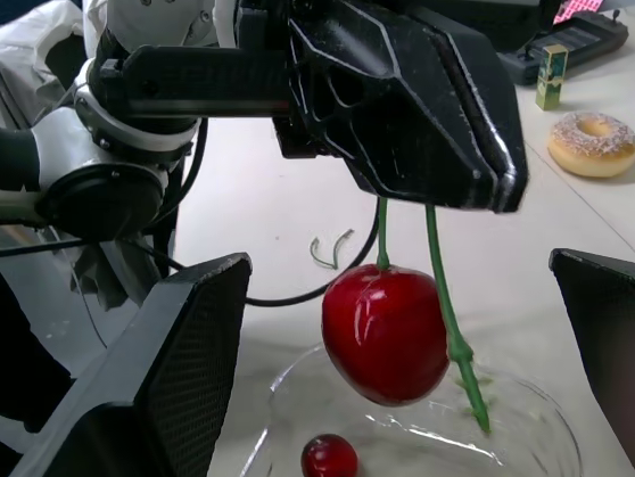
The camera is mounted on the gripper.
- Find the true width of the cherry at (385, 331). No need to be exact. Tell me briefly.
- 3 centimeters or so.
